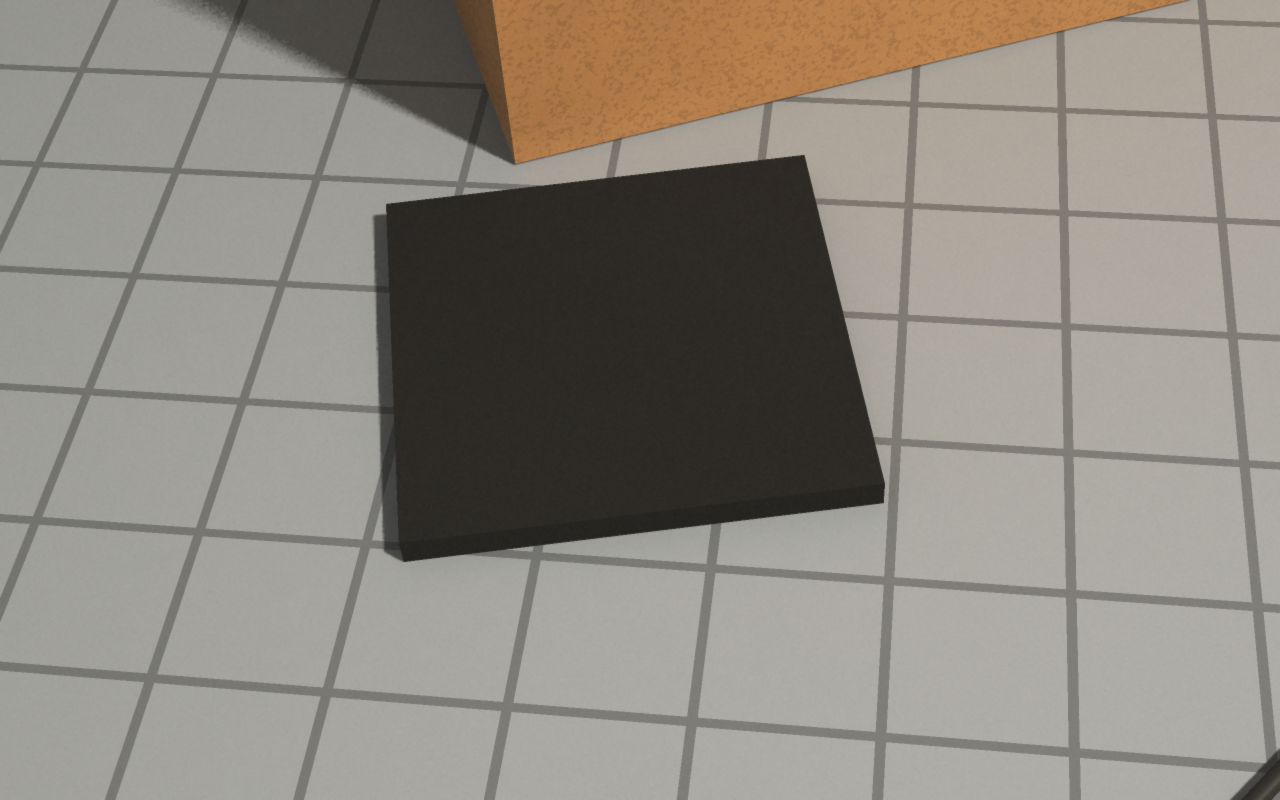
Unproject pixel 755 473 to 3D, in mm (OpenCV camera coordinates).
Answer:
(25, 16, 429)

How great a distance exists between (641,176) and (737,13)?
0.156ft

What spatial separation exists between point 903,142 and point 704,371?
0.322 ft

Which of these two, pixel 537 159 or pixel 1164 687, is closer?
pixel 1164 687

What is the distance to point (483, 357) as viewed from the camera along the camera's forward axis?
1.493ft

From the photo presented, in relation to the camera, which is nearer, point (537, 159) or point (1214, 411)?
point (1214, 411)

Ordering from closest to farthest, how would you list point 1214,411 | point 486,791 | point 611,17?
point 486,791
point 1214,411
point 611,17

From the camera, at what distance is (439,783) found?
391mm

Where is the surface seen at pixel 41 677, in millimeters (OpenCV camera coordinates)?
(-127, 59, 413)

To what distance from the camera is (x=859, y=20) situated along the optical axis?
50.5 centimetres

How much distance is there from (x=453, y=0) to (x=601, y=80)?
0.078m

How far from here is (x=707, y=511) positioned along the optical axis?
0.425m

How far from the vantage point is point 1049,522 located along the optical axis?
0.424 m

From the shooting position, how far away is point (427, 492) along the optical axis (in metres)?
0.430

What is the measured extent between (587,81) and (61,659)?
19.1 centimetres

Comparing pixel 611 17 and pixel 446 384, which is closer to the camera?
pixel 446 384

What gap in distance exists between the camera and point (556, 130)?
50.2 centimetres

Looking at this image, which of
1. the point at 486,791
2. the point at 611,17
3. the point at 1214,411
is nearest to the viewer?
the point at 486,791

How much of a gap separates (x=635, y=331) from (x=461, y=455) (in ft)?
0.173

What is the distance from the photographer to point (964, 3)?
51.1 cm

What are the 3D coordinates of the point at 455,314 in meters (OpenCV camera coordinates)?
(-0.044, -0.020, 0.465)

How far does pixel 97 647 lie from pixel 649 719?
12.0 centimetres

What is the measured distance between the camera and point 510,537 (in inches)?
16.72
